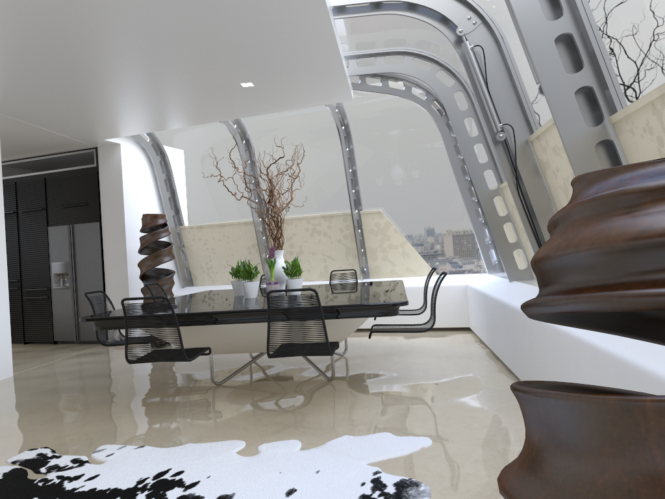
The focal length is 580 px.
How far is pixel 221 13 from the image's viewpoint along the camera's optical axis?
415 cm

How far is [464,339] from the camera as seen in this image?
6.96 m

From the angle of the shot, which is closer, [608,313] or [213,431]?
[608,313]

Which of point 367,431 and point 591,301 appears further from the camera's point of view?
point 367,431

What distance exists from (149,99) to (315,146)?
273 cm

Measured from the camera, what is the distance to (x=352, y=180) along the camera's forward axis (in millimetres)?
8210

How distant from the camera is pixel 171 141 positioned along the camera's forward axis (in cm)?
889

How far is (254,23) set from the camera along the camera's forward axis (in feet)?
14.3

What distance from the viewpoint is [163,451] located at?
3.43 meters

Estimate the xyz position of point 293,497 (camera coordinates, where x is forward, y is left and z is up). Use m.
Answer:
(2.67, 0.18, -1.15)

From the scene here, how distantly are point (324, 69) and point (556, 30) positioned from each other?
289 centimetres

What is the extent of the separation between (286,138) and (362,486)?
6.32 metres

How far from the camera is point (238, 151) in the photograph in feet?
27.4

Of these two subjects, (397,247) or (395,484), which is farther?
(397,247)

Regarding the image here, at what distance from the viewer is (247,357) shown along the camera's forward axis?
6595 millimetres

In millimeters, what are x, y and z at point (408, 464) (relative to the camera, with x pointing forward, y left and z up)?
(3022, -400, -1126)

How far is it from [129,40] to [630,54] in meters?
3.61

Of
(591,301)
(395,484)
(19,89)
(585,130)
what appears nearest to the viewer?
(591,301)

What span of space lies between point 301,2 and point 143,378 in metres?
3.84

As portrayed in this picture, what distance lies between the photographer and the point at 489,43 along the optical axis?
446 centimetres

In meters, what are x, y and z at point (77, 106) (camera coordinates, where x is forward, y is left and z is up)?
(6.28, 2.78, 1.56)

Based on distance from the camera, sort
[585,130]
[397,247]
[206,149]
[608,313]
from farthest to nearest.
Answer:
1. [206,149]
2. [397,247]
3. [585,130]
4. [608,313]

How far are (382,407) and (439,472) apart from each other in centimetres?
128
